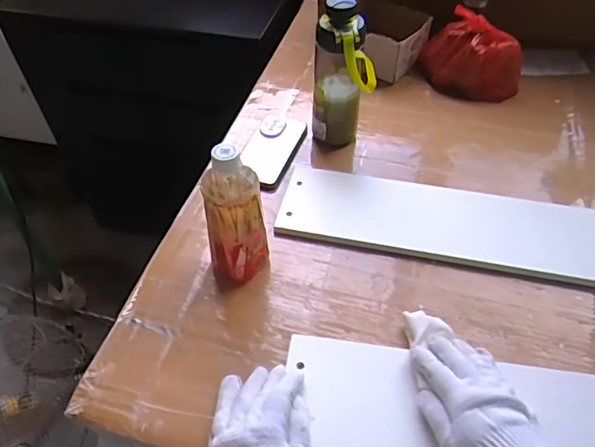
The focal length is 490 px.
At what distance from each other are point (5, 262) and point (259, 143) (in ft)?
4.70

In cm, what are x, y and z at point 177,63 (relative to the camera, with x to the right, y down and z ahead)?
(-33.6, -44.9, 137.2)

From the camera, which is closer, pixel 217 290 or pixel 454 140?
pixel 217 290

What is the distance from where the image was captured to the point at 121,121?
1.46 meters

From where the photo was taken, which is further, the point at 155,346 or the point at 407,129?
the point at 407,129

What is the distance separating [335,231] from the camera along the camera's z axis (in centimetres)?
72.5

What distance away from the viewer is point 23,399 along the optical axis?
1.28 metres

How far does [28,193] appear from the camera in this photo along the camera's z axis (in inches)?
72.42

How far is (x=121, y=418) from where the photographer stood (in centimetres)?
50.2

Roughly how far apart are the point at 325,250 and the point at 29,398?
1.07 metres

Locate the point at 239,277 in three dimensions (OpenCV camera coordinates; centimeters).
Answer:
(-7.3, 6.8, 60.9)

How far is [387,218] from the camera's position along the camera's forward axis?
750 millimetres

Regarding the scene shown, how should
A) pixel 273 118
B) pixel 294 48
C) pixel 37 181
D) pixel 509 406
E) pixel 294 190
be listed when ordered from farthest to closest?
pixel 37 181 > pixel 294 48 > pixel 273 118 > pixel 294 190 > pixel 509 406

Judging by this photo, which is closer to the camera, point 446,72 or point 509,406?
point 509,406

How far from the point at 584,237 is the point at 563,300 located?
0.15 m

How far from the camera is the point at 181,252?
0.65 metres

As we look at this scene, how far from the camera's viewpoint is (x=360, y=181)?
2.424 ft

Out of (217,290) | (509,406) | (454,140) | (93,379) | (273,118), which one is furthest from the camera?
(454,140)

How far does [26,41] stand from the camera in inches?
51.10

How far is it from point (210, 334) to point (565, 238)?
52.8 centimetres

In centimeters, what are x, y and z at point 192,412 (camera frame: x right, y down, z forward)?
(-11.1, 19.9, 50.6)

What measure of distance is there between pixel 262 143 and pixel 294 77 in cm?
25.4

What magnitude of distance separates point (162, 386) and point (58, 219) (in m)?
1.61
